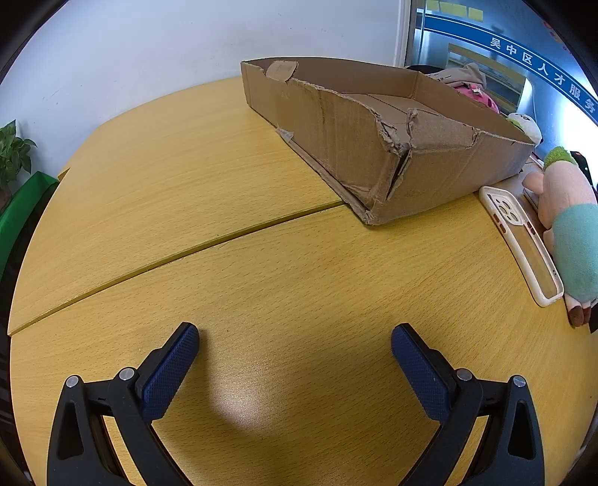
### What's farther from the viewpoint: the spot at pixel (430, 224) or the spot at pixel (296, 278)?
the spot at pixel (430, 224)

### Distance of the spot at pixel (487, 196) relative to the spot at pixel (430, 224)? [cm]
11.4 cm

### Compute the depth of the spot at pixel (487, 196) in camera coordinates. [cm]
18.7 cm

### The spot at pixel (161, 124) or the spot at pixel (483, 351): which one is farther away from the camera?
the spot at pixel (161, 124)

### Could you work out the distance between the spot at pixel (161, 124) and the spot at pixel (215, 317)? [cm]
41.5 cm

### Farther one, the spot at pixel (215, 317) or the spot at pixel (354, 71)?
the spot at pixel (354, 71)

### What's the 3D distance the spot at pixel (354, 71) to the spot at pixel (296, 278)? [cm]
45.0 cm

